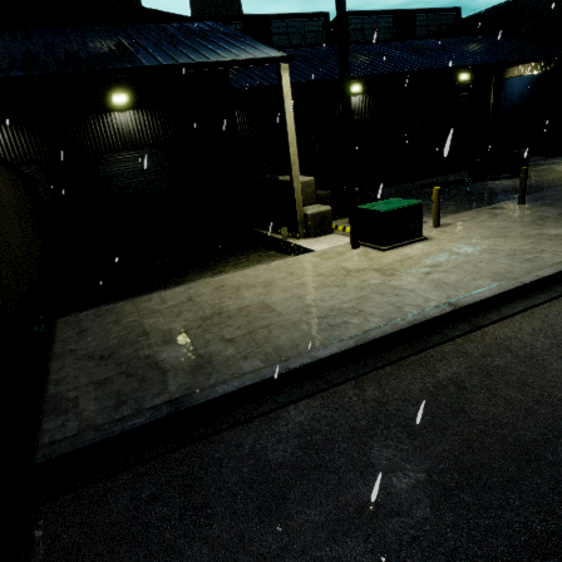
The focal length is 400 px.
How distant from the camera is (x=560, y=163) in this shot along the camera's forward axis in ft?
73.8

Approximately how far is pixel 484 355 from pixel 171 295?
6.86m

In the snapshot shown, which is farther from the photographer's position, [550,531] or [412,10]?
[412,10]

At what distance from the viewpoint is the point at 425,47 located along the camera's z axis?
1054 inches

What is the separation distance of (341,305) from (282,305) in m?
1.21

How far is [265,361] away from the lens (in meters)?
6.18

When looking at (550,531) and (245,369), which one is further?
(245,369)

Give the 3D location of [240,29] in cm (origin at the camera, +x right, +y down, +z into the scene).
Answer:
(-266, -1584, 2626)

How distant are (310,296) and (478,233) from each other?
578cm

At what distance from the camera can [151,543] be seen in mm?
3692

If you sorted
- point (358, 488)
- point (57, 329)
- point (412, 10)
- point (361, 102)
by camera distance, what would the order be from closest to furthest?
1. point (358, 488)
2. point (57, 329)
3. point (361, 102)
4. point (412, 10)

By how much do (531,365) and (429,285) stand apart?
283 cm

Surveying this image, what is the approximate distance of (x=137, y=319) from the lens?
854 centimetres

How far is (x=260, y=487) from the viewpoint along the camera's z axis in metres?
4.20

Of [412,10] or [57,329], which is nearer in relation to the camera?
[57,329]

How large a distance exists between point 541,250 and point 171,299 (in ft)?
28.2

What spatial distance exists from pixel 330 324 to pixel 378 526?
3820mm

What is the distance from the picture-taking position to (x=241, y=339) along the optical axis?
7.01 meters

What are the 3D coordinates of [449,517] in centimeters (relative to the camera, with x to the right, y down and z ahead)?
(154, 218, 364)

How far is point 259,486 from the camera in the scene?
166 inches

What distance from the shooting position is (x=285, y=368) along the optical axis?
5.88 m

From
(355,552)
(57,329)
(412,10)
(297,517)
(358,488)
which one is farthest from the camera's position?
(412,10)

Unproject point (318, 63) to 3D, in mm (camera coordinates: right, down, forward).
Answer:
(1913, -11564, 22240)
